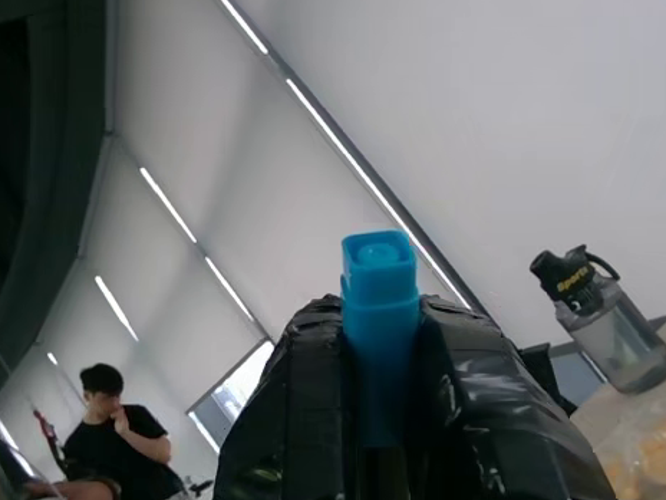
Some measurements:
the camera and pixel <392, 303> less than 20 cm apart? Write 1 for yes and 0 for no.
1
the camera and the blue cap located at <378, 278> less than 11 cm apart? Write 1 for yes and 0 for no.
1
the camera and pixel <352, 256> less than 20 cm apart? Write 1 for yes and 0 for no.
1
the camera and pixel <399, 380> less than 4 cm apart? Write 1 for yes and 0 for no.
0
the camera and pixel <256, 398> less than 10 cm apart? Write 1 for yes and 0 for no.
1
